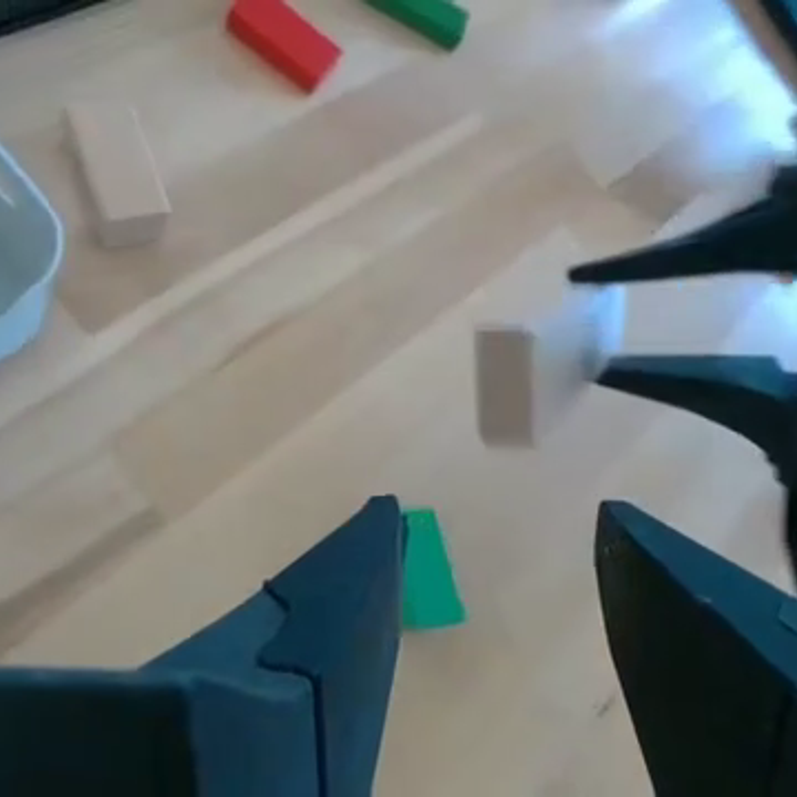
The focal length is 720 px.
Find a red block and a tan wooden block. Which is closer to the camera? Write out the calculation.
Red block: pixel (315, 56), depth ≈ 41.1 cm
Tan wooden block: pixel (102, 122), depth ≈ 33.3 cm
Depths: 33.3 < 41.1
Closer: tan wooden block
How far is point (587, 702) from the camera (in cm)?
41.6
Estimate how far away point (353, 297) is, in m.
0.405
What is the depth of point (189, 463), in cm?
34.5
